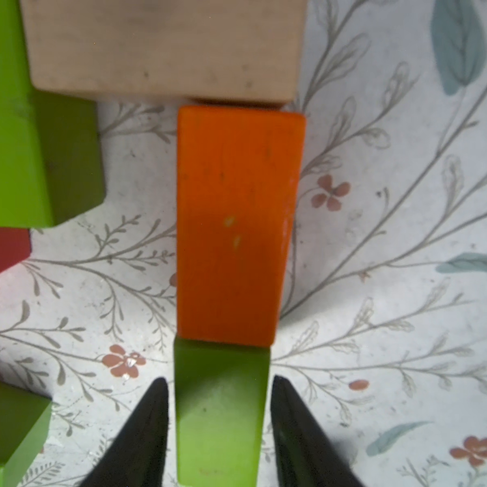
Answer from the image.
How far left or right should I steer the arm to line up with the tan block located at [167, 45] in mm? Leave out the unit. Use signs: + is right.
-12
How far to the side of the end effector does the orange brick located at [234, 228] lie in mm? Leave out the unit. Positive means right.
+2
Where along the depth axis is the orange brick located at [234, 228], counting from the camera in mm? Leave out the unit.
69
How big is the gap between the gripper tips and the green brick located at [220, 412] in mm? Leave out the unit.
7
The orange brick located at [234, 228]: how far above or below the gripper axis, as the wrist camera sees it in mm? Leave out the unit. Positive means down.
-59
How far to go forward till I'm level with the tan block located at [167, 45] in mm? Leave out the unit.
6
Looking at the wrist feed, should the fingers be moved up or down to point at the tan block located at [167, 45]?
up
